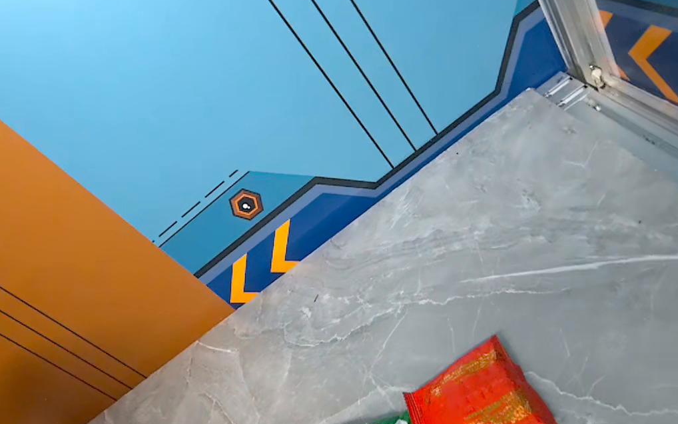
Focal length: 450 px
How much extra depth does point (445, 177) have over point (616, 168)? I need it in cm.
15.5 centimeters.
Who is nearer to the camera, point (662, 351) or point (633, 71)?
Point (662, 351).
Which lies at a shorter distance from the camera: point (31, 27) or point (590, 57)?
Point (31, 27).
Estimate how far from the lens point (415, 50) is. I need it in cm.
55.8 centimeters.
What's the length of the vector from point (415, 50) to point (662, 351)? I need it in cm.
39.4 centimeters.
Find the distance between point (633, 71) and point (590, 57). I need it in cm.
5.3 centimeters.
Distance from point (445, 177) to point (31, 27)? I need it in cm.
49.7 centimeters.
